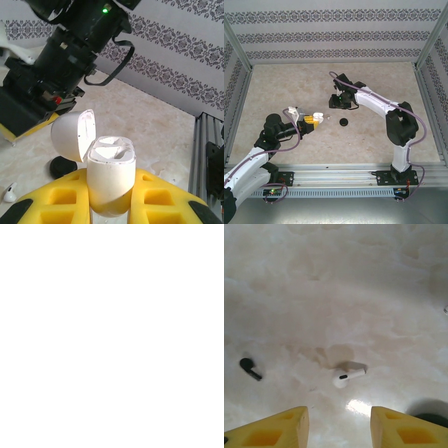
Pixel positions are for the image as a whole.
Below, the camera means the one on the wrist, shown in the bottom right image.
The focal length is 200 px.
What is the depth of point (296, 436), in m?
0.070
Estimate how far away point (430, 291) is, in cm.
15.2
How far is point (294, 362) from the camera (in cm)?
21.2
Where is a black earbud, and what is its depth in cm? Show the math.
Pixel: (250, 367)
Edges: (241, 358), (261, 378)
Apparent size = √((261 - 241)² + (378 - 358)²) = 28 px
Real size ≈ 3.3 cm
Depth = focal length × real size / apparent size = 200 × 3.3 / 28 = 23.6 cm
